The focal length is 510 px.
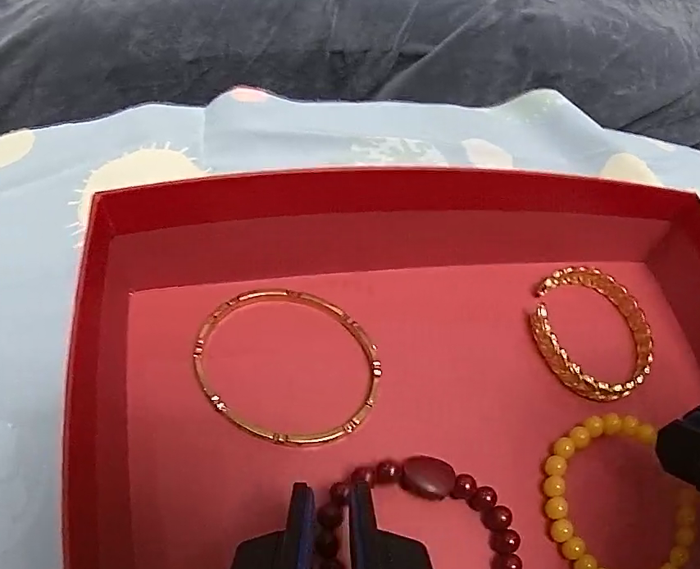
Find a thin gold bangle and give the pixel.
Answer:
[286, 366]

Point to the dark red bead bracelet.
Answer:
[502, 530]

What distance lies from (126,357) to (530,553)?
0.144 meters

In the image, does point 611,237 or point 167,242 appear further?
point 611,237

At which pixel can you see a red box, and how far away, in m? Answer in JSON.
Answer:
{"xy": [395, 193], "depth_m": 0.164}

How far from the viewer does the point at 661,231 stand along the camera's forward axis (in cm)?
20.4

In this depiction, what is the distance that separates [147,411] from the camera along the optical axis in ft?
0.469

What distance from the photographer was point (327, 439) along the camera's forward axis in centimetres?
14.5

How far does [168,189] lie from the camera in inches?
5.58

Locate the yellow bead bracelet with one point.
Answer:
[575, 546]

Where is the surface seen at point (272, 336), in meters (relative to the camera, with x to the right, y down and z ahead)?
(-0.026, 0.017, 0.166)

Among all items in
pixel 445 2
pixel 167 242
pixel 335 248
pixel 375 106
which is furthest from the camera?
pixel 445 2

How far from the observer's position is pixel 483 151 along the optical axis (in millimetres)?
256

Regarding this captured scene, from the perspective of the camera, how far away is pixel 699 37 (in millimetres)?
763

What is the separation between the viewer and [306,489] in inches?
4.48

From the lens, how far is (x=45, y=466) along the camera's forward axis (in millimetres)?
127

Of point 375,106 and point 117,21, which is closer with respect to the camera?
point 375,106

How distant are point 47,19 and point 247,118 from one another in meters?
0.495

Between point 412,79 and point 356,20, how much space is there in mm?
119

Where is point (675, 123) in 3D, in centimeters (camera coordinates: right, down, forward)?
(62.1, -33.6, 79.5)

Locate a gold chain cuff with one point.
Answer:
(593, 344)

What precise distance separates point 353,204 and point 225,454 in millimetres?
88
